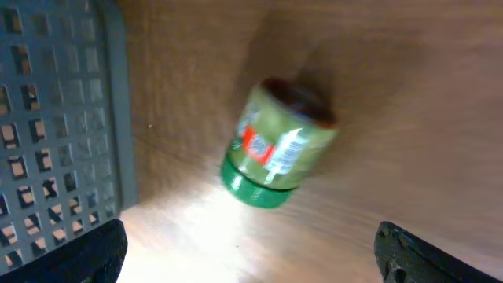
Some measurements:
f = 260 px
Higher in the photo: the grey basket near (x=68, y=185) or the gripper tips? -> In the photo, the grey basket near (x=68, y=185) appears higher than the gripper tips.
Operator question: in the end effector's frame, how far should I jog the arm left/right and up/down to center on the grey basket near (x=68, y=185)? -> Move 9.2 inches left and 4.6 inches down.
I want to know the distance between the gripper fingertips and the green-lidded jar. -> 3.5 inches, roughly.
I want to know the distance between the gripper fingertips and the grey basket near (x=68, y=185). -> 13.0 inches, roughly.
